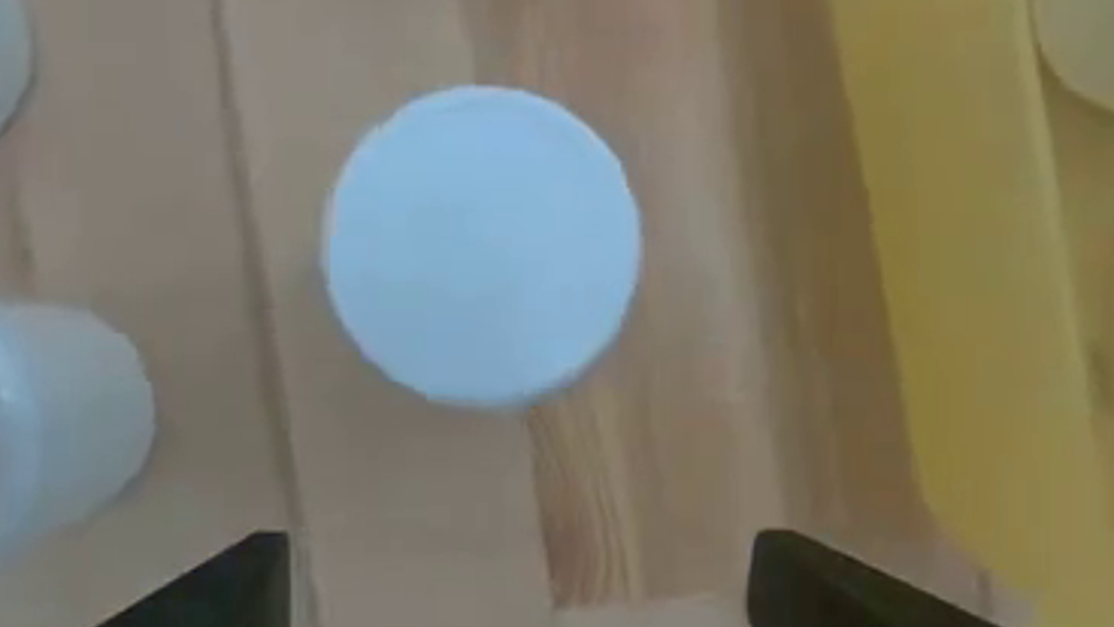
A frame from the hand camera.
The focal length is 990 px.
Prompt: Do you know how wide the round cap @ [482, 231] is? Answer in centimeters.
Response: 3.4 centimeters

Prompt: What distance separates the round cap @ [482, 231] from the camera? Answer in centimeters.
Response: 10.8 centimeters

